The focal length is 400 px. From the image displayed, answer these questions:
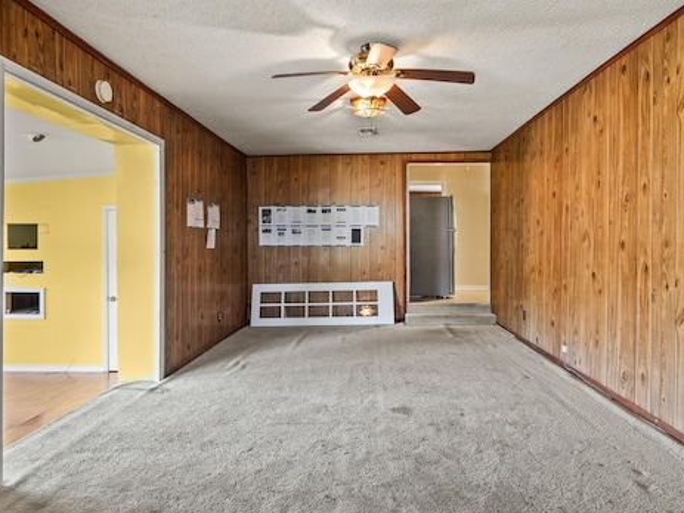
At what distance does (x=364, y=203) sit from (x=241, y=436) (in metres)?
3.84

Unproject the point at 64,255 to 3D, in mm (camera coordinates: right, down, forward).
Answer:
(-3399, -24, 4965)

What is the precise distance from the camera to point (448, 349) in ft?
13.4

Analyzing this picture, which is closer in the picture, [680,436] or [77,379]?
[680,436]

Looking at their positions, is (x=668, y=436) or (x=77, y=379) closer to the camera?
(x=668, y=436)

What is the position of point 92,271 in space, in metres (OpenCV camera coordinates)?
(-3.04, 0.17, 4.94)

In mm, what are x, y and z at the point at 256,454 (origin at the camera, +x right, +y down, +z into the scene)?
(-449, 1033, 2148)

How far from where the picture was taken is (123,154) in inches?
130

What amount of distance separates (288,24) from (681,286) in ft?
8.24

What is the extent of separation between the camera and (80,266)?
496cm

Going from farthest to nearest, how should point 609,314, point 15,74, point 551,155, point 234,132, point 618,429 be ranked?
point 234,132
point 551,155
point 609,314
point 618,429
point 15,74

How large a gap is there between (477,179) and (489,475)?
6209 millimetres

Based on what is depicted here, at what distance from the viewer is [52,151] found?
423cm

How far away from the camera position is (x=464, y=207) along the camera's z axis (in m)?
7.37

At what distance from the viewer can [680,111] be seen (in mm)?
2109

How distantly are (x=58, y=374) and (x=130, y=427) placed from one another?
127 inches

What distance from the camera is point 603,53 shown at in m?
2.54

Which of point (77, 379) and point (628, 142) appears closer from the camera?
point (628, 142)

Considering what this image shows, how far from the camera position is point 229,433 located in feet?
7.81

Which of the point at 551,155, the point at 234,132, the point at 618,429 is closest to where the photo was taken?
the point at 618,429

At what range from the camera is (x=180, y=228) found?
3.69 m

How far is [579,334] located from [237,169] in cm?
426

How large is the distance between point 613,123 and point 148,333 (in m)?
3.81
